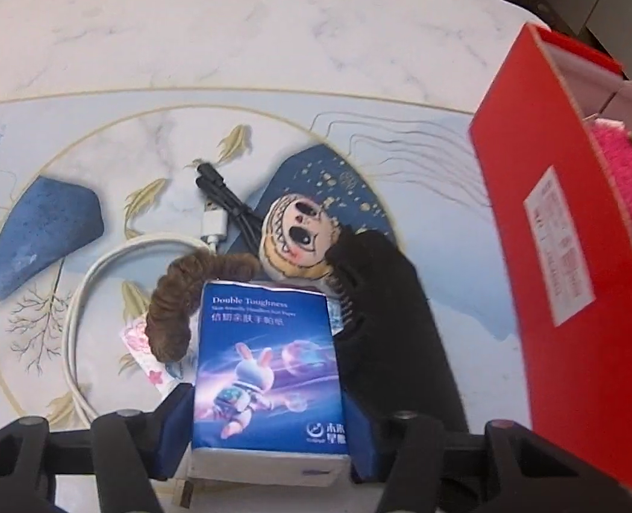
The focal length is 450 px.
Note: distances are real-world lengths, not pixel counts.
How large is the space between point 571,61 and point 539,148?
0.091 m

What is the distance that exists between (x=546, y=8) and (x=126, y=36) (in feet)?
8.585

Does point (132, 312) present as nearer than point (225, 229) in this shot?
Yes

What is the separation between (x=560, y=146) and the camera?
19.7cm

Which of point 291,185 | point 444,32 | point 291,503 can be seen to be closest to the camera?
point 291,503

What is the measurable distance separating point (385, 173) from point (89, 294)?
0.187m

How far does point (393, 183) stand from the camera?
274mm

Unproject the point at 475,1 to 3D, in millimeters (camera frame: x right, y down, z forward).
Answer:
(197, -308, 453)

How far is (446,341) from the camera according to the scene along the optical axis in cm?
22.6

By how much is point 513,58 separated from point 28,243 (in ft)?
1.013

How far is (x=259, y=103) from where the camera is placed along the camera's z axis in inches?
11.49

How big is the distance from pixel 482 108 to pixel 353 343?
203mm

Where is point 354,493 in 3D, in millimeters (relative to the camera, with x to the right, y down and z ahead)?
(19, 105, 180)

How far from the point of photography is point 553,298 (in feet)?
0.655

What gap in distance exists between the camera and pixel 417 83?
1.096 ft

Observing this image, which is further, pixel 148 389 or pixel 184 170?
pixel 184 170

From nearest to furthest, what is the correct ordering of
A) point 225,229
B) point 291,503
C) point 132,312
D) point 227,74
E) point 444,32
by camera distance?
point 291,503, point 132,312, point 225,229, point 227,74, point 444,32

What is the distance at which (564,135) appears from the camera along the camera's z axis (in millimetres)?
193

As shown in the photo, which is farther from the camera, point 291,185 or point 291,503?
point 291,185

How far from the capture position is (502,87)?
0.260 meters

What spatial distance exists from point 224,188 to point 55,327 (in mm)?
116

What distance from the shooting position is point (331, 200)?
0.850ft

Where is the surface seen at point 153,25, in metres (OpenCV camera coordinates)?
(-0.132, -0.200, 0.327)
